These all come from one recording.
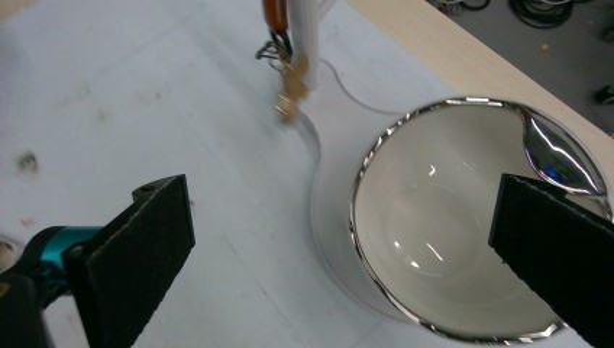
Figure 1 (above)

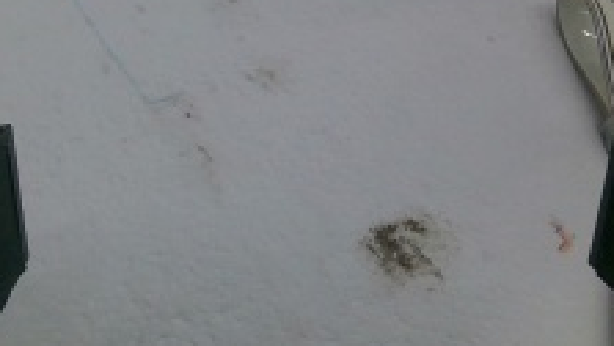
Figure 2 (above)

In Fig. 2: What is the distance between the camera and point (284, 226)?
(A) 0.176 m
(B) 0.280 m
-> (A) 0.176 m
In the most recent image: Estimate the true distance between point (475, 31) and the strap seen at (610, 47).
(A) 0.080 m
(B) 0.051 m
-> (B) 0.051 m
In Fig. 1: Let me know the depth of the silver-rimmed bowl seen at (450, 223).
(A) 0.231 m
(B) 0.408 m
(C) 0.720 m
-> (A) 0.231 m
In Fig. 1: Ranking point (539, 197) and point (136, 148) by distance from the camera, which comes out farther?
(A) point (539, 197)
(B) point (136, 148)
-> (B) point (136, 148)
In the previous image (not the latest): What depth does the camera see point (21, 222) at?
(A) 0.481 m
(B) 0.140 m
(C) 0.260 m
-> (C) 0.260 m
